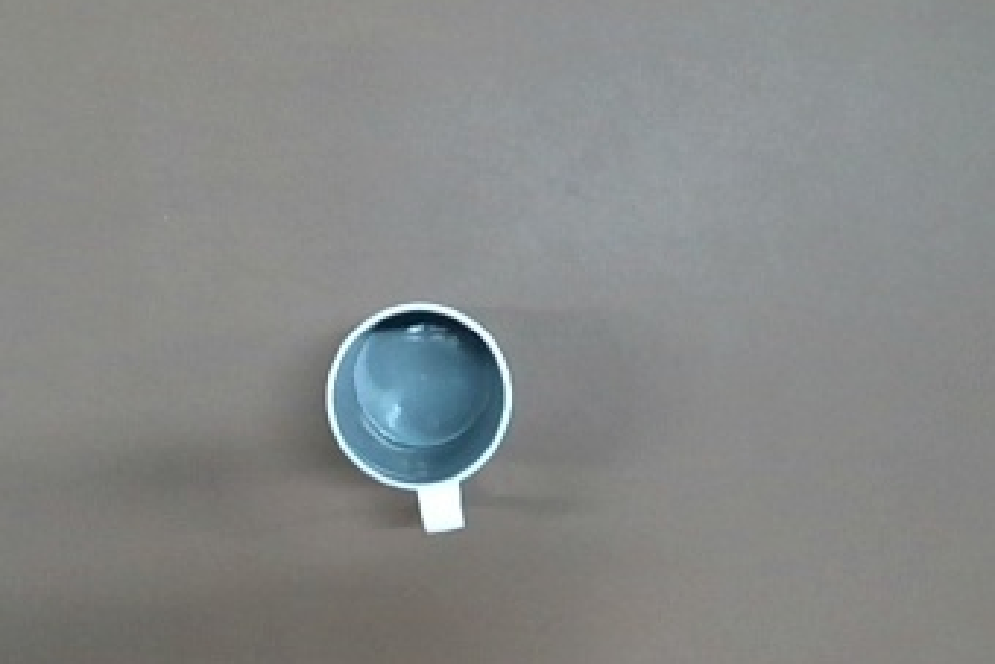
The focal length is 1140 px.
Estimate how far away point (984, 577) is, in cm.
60.0
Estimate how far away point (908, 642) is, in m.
0.606
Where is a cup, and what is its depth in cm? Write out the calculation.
Pixel: (417, 393)
Opposite edges: (368, 472), (490, 338)
Size in pixels = √((490 − 368)² + (472 − 338)²) = 181 px
Physical size ≈ 9.4 cm
Depth = focal length × physical size ÷ size in pixels = 1140 × 9.4 ÷ 181 = 59.2 cm
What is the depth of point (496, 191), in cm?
58.0
